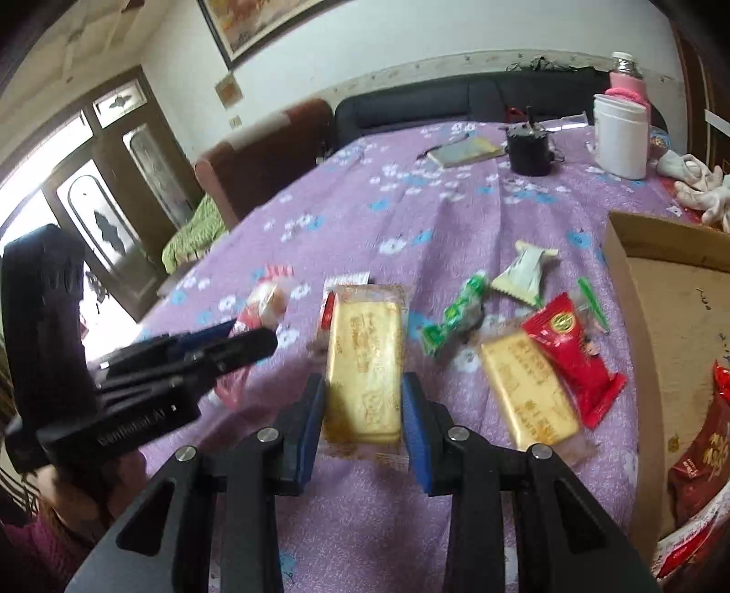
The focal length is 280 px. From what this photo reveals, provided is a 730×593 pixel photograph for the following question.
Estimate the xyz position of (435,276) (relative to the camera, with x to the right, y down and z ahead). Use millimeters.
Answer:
(55, -23, 208)

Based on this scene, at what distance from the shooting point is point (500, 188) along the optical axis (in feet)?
0.877

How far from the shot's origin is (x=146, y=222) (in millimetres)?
2305

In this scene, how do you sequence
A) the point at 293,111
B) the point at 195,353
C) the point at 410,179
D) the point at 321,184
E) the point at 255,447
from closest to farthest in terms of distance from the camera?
the point at 255,447
the point at 195,353
the point at 410,179
the point at 321,184
the point at 293,111

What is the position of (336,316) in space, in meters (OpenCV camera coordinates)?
(-0.013, 0.005, 0.139)

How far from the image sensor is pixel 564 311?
122 millimetres

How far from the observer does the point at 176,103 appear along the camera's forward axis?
190.7 centimetres

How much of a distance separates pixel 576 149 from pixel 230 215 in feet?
4.637

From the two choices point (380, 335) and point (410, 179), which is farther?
point (410, 179)

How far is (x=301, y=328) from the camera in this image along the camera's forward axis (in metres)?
0.221

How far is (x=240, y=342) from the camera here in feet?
0.454

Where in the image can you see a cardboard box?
(662, 237)

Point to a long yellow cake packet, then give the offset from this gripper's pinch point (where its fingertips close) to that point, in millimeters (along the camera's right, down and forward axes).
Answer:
[365,338], offset (0, -22, 0)

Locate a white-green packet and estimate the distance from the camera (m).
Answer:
(525, 272), 0.164 m

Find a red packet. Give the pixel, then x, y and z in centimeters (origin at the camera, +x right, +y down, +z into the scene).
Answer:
(570,351), at (10.4, 2.2, 11.0)

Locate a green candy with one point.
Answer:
[452, 319]

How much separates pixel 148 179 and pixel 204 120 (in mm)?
922

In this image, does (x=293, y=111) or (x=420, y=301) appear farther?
(x=293, y=111)

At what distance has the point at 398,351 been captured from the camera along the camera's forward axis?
12.4 cm

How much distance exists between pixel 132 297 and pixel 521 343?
3.394 metres

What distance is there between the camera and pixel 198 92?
174.9 cm
